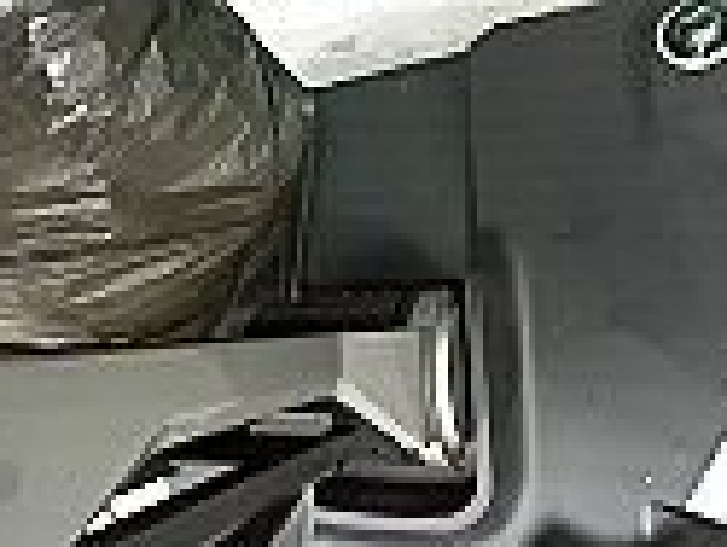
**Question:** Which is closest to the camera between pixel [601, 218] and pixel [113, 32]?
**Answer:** Pixel [113, 32]

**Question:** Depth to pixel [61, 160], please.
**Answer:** 23.7 cm

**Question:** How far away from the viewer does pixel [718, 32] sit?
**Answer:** 35.8 cm

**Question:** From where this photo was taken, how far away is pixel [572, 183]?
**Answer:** 39.8 cm

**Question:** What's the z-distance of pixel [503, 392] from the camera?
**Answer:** 37.9 cm

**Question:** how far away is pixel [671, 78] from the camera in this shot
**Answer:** 37.8 cm

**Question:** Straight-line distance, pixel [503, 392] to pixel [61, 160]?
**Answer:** 30.4 cm

